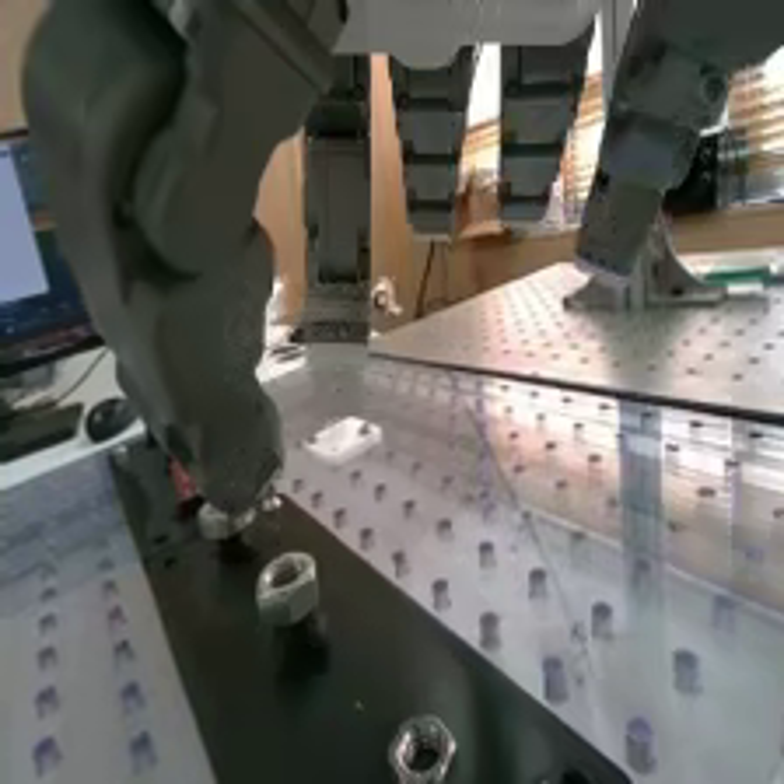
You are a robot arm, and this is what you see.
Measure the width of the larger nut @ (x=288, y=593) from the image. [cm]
To fit around the larger nut @ (x=288, y=593), the fingers should spread 1.9 cm.

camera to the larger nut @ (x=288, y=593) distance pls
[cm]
Measured from the camera, the larger nut @ (x=288, y=593) is 14.7 cm away.

